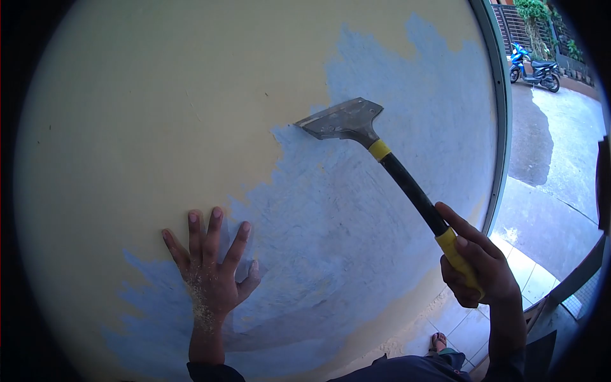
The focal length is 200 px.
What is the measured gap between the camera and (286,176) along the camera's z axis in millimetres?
241

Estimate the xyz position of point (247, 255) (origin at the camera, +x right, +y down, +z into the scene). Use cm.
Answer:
(-9.5, 10.0, 26.0)

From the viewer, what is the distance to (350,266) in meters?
0.363

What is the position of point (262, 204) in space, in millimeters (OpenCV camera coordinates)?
(-63, 23, 241)

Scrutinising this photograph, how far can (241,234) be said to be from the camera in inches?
8.96

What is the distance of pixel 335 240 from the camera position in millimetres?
317

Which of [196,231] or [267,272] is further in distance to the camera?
[267,272]

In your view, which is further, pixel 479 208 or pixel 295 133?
pixel 479 208

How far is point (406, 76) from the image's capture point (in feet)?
0.855

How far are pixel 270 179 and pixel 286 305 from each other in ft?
0.891

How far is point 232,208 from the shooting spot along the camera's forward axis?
8.93 inches

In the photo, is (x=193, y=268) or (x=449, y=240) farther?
(x=193, y=268)

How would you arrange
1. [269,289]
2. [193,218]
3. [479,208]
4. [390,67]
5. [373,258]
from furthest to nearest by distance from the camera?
1. [479,208]
2. [373,258]
3. [269,289]
4. [390,67]
5. [193,218]

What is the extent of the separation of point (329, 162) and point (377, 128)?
92mm

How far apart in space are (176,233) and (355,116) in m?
0.272

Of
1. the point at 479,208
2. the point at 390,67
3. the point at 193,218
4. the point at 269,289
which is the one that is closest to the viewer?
the point at 193,218

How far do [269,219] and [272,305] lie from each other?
0.202m

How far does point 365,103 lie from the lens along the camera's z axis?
23.1 cm

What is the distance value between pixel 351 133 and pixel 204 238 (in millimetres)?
214

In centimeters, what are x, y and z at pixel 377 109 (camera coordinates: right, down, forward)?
(8.2, -9.7, 22.5)

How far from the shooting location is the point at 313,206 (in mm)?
274

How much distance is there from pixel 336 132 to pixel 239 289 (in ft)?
0.814

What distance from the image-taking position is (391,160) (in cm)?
20.2
